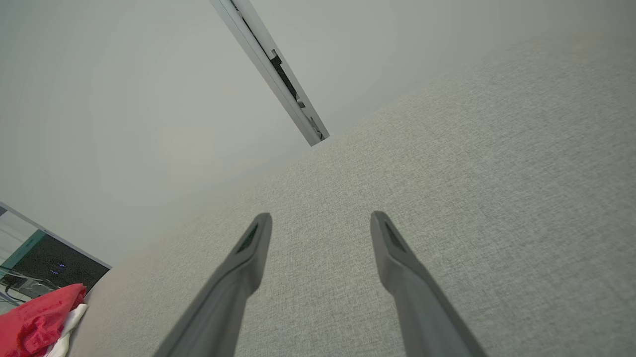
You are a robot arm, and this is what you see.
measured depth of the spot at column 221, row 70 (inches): 23.6
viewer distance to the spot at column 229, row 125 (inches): 26.7
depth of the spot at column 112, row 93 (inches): 23.8
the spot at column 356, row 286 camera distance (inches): 7.2
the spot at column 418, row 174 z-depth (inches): 9.1
